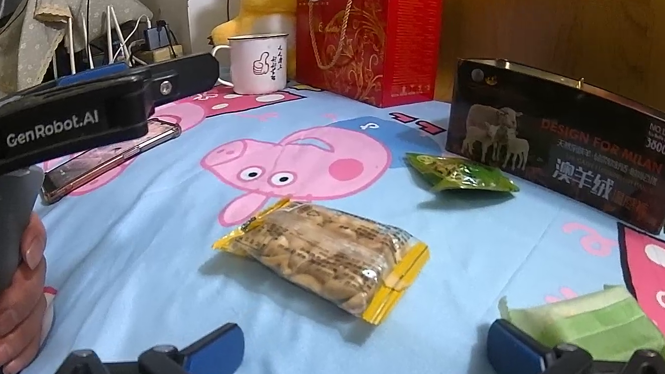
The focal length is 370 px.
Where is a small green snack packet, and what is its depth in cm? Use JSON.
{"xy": [446, 173], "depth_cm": 25.1}
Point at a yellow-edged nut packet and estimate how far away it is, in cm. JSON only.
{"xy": [360, 263], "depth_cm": 16.5}
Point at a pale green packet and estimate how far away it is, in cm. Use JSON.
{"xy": [607, 324], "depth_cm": 11.6}
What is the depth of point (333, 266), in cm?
16.5
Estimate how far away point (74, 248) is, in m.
0.20
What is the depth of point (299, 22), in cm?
50.3
